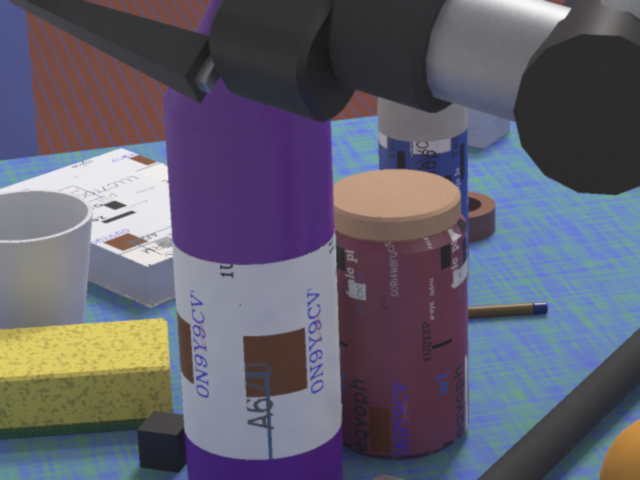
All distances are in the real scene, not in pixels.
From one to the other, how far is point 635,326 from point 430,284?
246mm

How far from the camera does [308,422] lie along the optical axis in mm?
1222

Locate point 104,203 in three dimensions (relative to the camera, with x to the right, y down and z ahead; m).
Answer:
(-0.153, -0.026, 1.600)

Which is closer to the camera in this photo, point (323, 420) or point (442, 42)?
point (442, 42)

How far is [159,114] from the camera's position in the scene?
4292 mm

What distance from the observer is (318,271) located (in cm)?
119.6

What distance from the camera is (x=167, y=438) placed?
1.287 meters

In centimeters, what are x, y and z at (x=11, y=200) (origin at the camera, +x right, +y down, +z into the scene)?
(-20.0, -2.6, 146.5)

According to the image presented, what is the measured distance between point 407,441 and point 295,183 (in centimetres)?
19.8

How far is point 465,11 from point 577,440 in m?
0.447

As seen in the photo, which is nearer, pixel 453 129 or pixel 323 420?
pixel 323 420

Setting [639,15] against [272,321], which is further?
[272,321]

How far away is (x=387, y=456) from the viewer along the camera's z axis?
129.4 cm

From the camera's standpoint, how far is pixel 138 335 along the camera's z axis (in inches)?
53.98

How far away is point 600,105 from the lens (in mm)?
863

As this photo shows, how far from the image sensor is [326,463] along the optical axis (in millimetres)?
1242

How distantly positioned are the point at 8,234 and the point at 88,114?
2.857 metres
